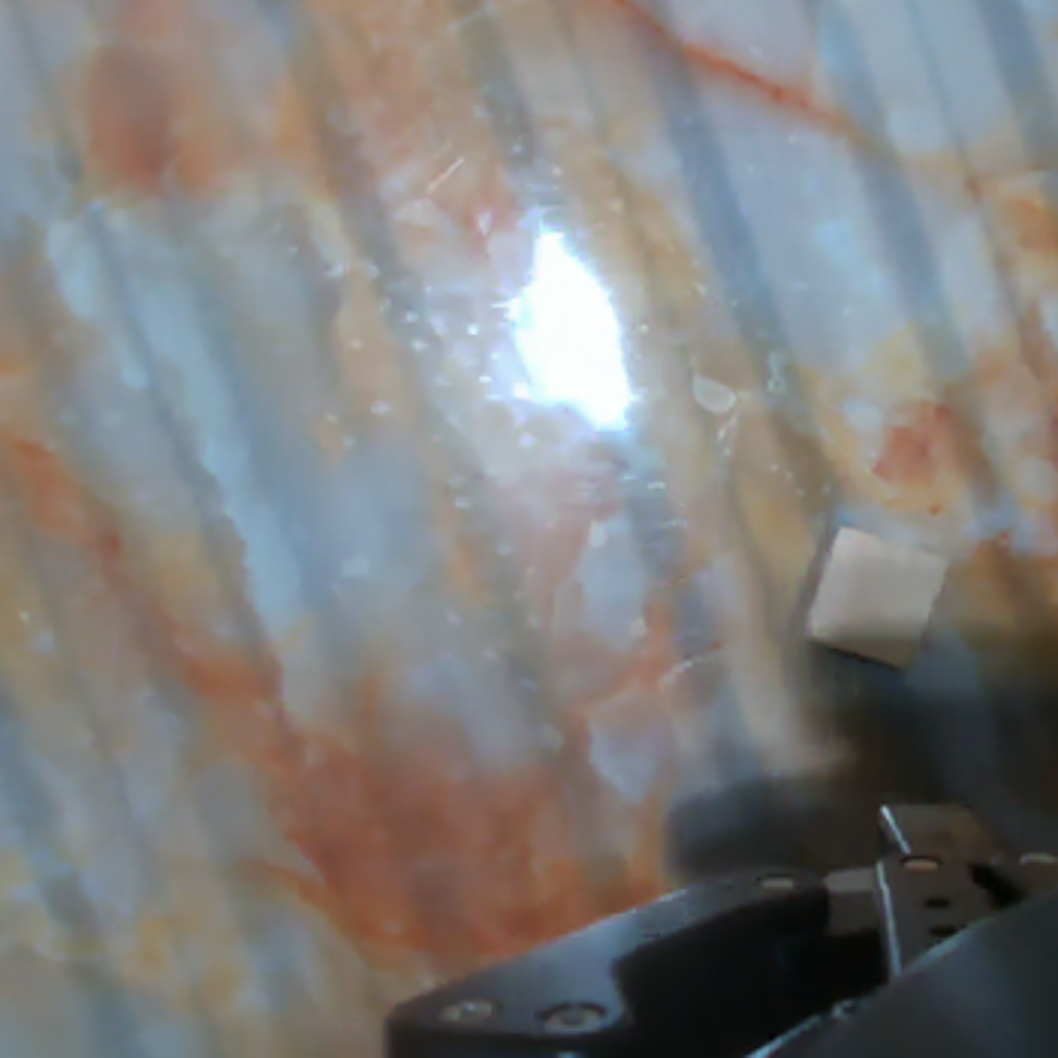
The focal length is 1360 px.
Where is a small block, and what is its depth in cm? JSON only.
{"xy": [881, 580], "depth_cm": 34.9}
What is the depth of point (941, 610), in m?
0.38
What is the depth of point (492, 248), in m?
0.37
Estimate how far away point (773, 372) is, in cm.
37.3
